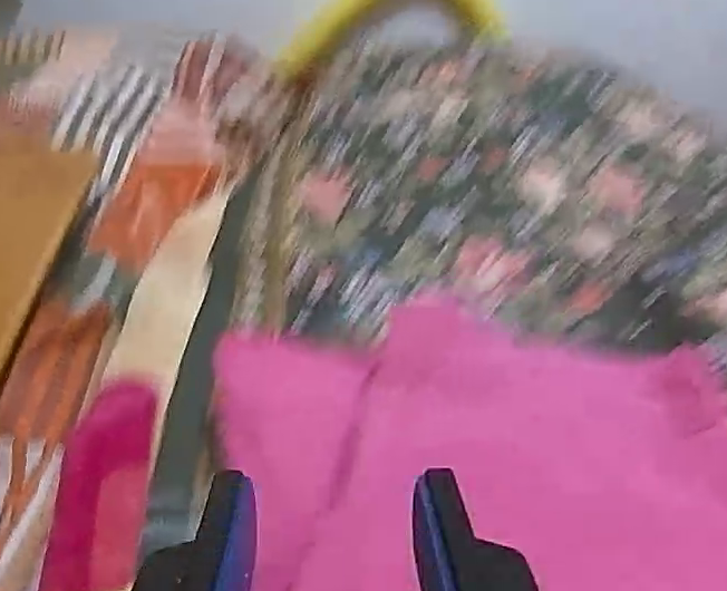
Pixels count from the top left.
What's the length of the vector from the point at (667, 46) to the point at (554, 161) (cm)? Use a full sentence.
Measured in 3D, the distance from the point at (667, 46) to the point at (554, 161) is 109.5 cm.
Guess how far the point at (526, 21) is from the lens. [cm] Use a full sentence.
Along the camera's viewing axis, the point at (526, 21) is 141.6 cm out.
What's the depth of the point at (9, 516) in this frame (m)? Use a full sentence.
From the lens, the point at (9, 516) is about 0.387 m away.
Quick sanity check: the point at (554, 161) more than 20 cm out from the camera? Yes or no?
Yes
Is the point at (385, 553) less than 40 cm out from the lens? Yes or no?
Yes
